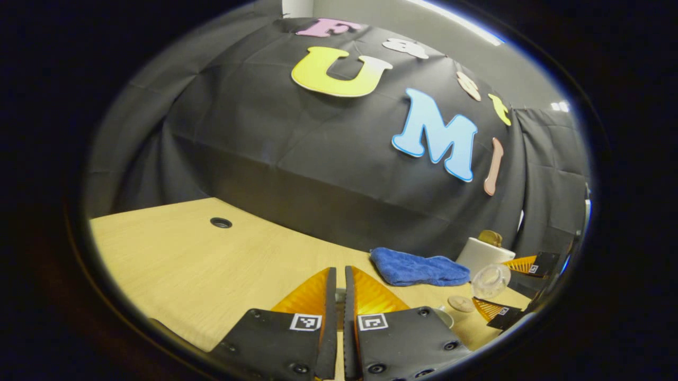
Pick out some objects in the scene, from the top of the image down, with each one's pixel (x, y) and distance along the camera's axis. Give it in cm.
- yellow letter U: [310, 73], 45.8 cm
- blue letter M: [424, 115], 51.6 cm
- blue towel: [400, 269], 36.7 cm

